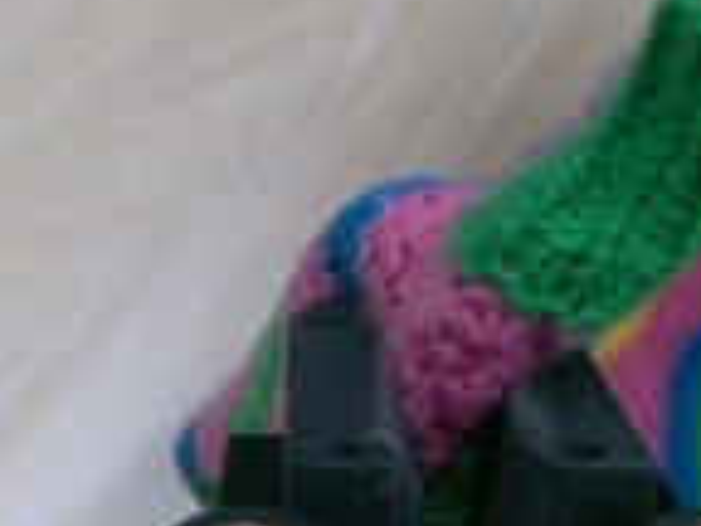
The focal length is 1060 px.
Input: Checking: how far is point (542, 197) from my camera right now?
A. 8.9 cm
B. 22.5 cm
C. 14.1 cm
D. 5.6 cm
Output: A.
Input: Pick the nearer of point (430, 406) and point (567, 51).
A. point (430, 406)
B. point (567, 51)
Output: A.
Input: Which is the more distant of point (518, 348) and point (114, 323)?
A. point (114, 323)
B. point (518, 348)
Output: A.
